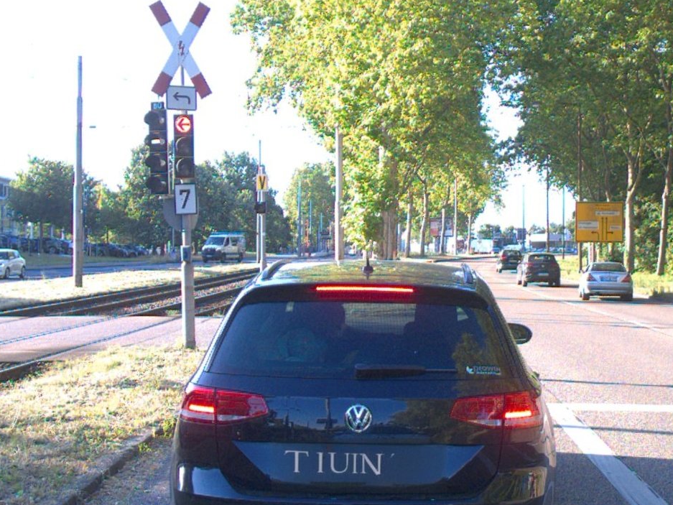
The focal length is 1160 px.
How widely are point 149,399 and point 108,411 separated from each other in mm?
968

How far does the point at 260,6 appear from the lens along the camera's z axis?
57873 mm

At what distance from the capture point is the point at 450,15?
3570cm

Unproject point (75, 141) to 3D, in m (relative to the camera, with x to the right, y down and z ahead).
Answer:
(-9.62, -3.92, 43.58)

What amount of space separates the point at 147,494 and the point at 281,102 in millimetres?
56555

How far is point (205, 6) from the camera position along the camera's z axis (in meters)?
15.8

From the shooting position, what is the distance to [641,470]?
8.21m

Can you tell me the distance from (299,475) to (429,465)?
0.52m

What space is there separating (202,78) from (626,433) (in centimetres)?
999

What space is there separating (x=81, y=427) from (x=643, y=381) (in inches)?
293

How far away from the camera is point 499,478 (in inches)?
184

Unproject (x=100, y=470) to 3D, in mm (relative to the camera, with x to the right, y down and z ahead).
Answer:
(-1521, 1349, 7640)

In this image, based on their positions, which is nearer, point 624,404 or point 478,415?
point 478,415

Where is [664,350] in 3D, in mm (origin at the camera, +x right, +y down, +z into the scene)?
(5289, 1512, 18446)

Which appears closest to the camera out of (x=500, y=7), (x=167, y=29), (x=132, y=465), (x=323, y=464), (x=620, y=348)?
(x=323, y=464)

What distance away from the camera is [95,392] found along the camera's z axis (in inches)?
443

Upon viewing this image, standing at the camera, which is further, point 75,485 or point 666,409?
point 666,409

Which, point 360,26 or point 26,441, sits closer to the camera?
point 26,441

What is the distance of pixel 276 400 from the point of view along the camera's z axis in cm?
476

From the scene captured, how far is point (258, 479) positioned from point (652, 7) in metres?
42.7

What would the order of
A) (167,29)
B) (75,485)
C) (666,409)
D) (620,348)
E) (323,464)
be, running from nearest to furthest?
(323,464)
(75,485)
(666,409)
(167,29)
(620,348)

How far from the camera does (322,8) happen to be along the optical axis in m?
43.0

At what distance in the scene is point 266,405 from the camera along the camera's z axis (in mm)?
4768
